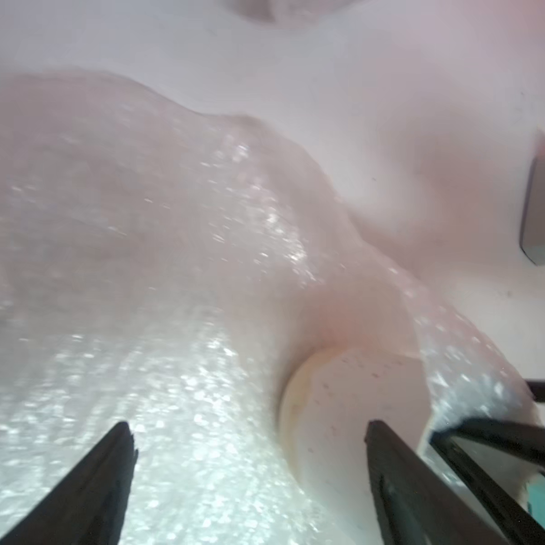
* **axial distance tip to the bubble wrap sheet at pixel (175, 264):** 3.4 inches
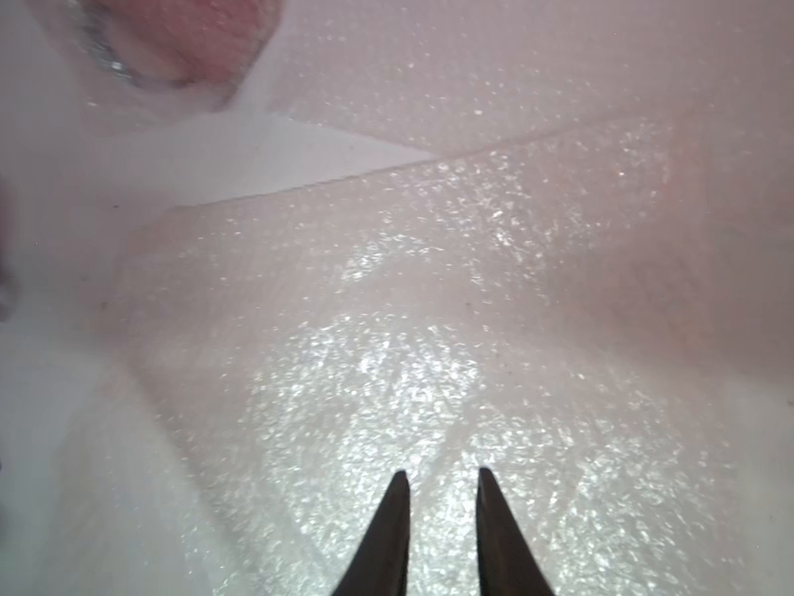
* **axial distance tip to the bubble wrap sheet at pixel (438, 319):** 4.6 inches
